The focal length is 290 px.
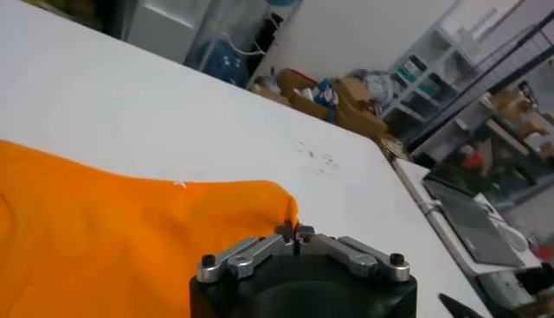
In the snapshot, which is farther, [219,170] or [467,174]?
[467,174]

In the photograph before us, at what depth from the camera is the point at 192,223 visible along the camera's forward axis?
288mm

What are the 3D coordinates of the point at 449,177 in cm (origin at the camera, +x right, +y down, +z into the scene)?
(51.7, 4.9, 85.8)

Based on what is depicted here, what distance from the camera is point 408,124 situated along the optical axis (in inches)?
107.79

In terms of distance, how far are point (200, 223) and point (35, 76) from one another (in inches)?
10.21

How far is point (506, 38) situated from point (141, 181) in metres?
3.115

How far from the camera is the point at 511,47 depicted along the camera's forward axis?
2.328m

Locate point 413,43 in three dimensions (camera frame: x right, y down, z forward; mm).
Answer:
(1153, -1017, 2432)

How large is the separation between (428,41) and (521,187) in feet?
4.977

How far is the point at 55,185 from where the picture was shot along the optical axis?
248 mm

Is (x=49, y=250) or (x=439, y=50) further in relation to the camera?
(x=439, y=50)

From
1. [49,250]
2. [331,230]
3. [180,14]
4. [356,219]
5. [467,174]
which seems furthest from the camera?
[180,14]

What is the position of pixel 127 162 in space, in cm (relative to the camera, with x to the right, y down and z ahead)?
(-17.3, 0.0, 32.1)

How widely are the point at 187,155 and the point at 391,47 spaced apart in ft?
8.156

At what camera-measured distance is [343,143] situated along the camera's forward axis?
0.714m

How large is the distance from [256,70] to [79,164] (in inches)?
63.97

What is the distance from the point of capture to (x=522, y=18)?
91.62 inches

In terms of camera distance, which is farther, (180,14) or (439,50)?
(439,50)

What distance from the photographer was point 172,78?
477mm

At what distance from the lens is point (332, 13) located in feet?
6.642

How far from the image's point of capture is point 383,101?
2.457 m

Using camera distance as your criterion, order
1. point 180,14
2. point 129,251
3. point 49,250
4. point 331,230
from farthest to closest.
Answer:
point 180,14 → point 331,230 → point 129,251 → point 49,250

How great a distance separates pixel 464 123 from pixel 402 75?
63.8 cm
